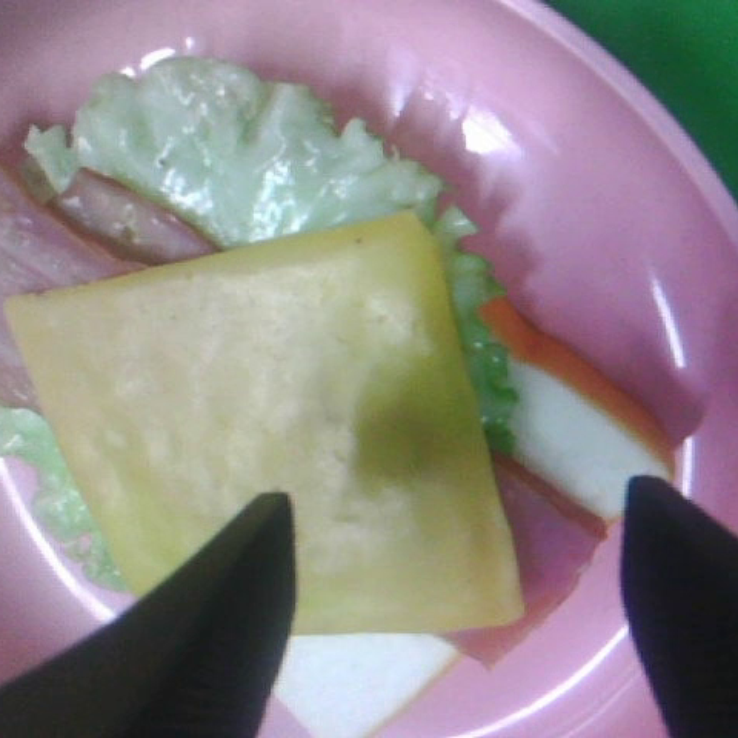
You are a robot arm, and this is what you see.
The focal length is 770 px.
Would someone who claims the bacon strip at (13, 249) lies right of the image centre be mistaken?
Yes.
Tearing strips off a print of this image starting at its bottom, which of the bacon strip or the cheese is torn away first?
The cheese.
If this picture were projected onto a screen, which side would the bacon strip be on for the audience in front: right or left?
Left.
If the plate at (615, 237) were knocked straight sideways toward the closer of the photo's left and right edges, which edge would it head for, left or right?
Right.
